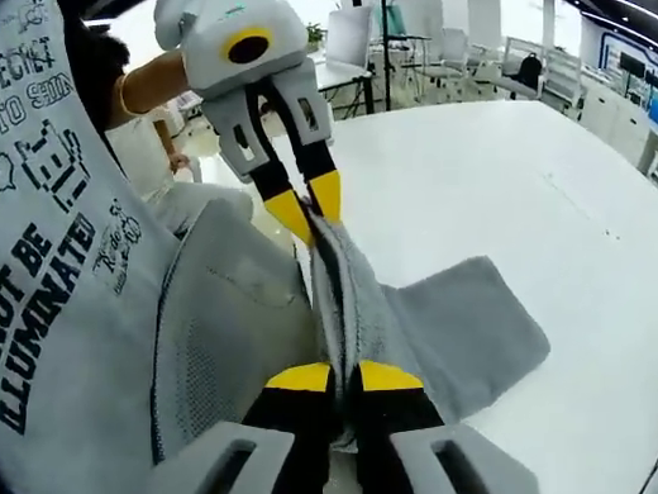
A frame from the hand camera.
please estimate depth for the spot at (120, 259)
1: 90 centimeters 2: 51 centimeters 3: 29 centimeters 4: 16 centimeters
4

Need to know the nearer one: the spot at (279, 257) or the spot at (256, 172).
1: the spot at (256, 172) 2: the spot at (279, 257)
1

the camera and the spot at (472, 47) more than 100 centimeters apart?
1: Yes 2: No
1

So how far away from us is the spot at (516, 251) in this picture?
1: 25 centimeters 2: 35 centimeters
2

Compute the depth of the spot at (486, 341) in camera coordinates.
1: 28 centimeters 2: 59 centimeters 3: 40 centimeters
1

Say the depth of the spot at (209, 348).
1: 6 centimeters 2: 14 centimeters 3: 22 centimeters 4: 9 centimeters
3

